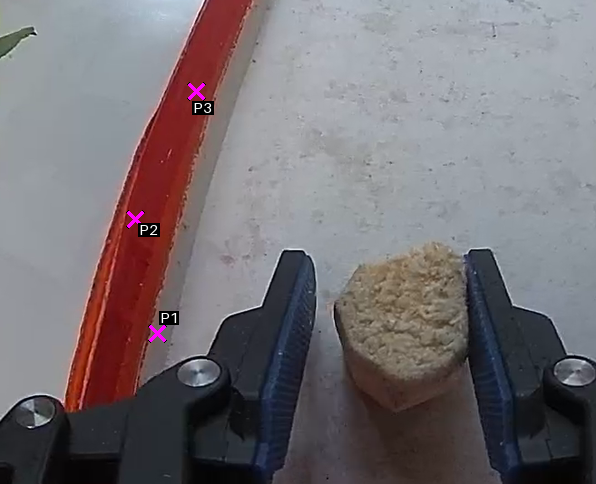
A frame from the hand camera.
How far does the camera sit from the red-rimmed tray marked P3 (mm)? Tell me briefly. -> 140 mm or so.
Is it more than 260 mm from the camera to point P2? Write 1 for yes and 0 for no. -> 0
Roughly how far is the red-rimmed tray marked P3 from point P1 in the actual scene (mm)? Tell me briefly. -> About 63 mm, straight-line.
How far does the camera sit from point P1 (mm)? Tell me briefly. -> I'd say 138 mm.
